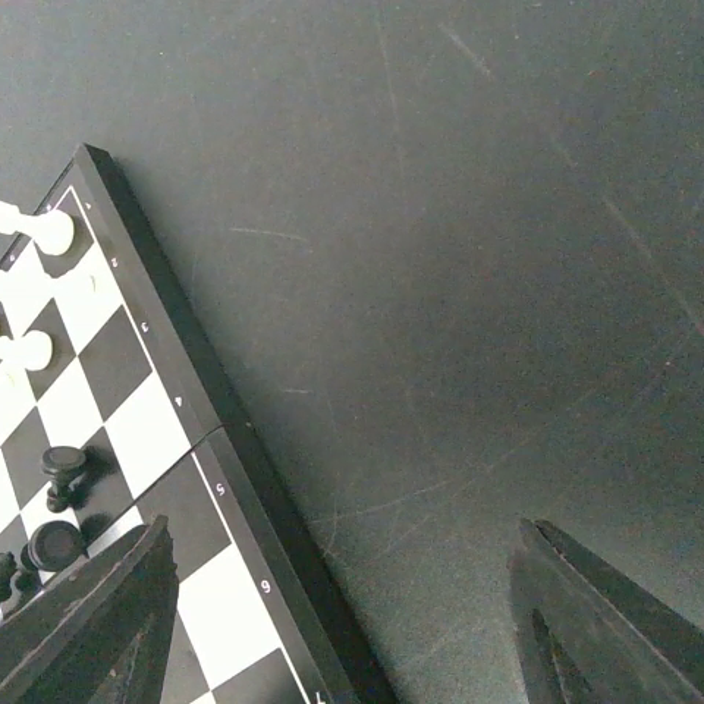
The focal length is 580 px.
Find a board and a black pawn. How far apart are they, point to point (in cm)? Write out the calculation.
Board: pixel (134, 387), depth ≈ 20.0 cm
Black pawn: pixel (62, 462), depth ≈ 20.2 cm
Gap across the image ≈ 3.7 cm
Depth gap = 20.2 - 20.0 = 0.2 cm
Straight-line distance = √(gap across the image² + depth gap²) = √(3.7² + 0.2²) = 3.7 cm
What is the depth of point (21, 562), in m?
0.228
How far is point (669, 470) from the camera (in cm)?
12.5
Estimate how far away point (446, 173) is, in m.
0.161
